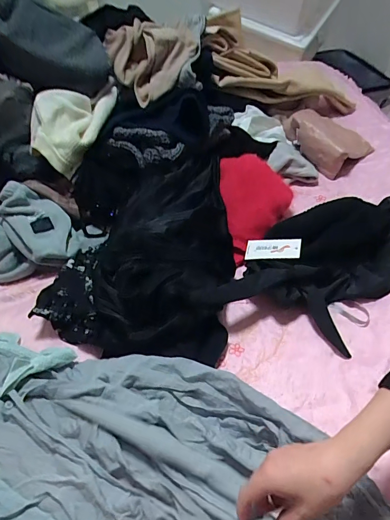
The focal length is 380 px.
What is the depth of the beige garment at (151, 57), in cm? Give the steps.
Edge pixels: (117, 80), (189, 29)
True size ~ 19.4 cm
Size in the image = sqrt((189 - 117)**2 + (80 - 29)**2) = 88 px
Depth = focal length * true size / size in the image = 380 * 19.4 / 88 = 83.8 cm
